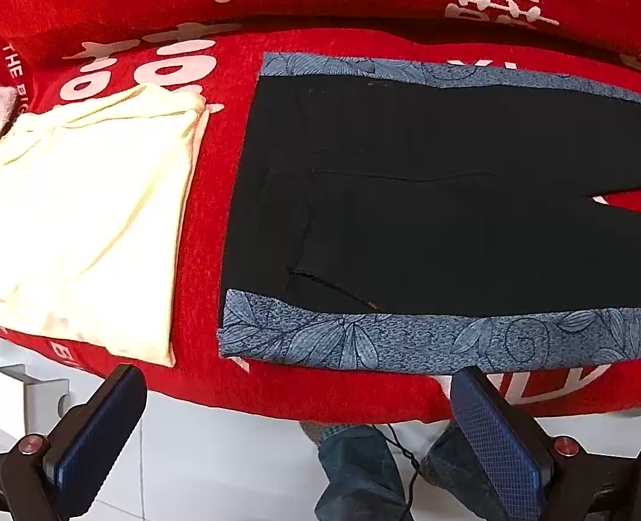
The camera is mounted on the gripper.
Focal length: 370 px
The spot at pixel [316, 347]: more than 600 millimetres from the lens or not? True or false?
false
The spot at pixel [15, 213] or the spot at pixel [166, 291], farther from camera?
the spot at pixel [15, 213]
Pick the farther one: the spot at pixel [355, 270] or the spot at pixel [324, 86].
the spot at pixel [324, 86]
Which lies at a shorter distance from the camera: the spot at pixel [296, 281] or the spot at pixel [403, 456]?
the spot at pixel [296, 281]
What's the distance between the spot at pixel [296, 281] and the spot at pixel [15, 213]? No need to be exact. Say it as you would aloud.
four hundred fifty-two millimetres
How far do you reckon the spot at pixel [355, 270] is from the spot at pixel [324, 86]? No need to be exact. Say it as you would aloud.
two hundred nineteen millimetres
